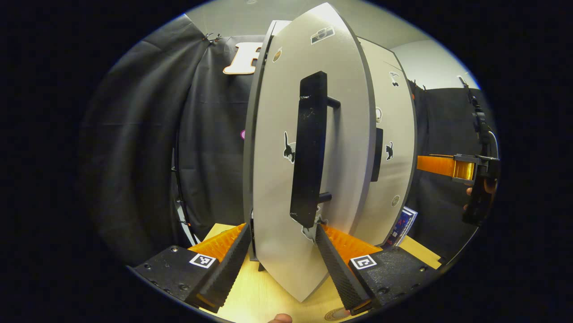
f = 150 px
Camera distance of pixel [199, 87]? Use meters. 0.508
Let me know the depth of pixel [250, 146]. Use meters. 0.285
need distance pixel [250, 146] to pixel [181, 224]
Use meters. 0.702
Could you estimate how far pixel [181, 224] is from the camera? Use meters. 0.560
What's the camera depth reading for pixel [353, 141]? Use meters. 0.111
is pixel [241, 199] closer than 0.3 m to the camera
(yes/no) No
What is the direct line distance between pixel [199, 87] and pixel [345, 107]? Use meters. 0.711
